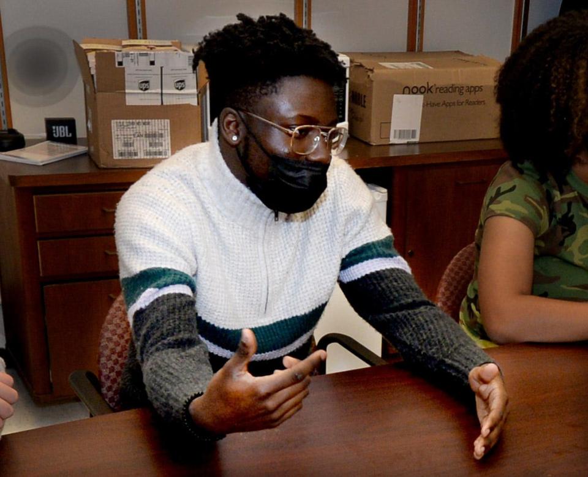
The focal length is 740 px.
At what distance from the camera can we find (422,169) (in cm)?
266

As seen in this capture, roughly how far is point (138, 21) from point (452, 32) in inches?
54.9

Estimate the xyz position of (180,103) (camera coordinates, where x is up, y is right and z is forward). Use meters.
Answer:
(0.43, -0.36, 2.37)

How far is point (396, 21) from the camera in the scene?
3.20 m

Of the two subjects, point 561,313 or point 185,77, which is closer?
point 561,313

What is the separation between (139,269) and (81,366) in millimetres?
1505

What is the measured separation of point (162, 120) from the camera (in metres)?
2.36

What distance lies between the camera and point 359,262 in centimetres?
139

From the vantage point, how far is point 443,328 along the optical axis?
4.15ft

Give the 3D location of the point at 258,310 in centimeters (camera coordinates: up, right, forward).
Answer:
(-13, -6, 133)

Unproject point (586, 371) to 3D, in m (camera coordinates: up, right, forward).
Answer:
(-0.22, 0.48, 1.23)

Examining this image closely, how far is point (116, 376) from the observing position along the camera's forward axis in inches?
55.5

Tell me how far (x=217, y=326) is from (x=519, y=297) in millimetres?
561

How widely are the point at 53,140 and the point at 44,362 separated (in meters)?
0.80

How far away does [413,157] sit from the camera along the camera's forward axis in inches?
102

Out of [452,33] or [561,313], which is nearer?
[561,313]

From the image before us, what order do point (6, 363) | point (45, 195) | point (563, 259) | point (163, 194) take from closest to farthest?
1. point (163, 194)
2. point (563, 259)
3. point (45, 195)
4. point (6, 363)

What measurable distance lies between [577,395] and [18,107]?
230 cm

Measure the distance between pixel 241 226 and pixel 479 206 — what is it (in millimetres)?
1691

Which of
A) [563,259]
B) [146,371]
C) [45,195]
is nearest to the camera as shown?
[146,371]

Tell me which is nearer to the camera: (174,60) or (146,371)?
(146,371)

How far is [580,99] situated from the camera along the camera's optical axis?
55.6 inches

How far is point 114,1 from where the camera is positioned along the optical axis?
2.77 metres
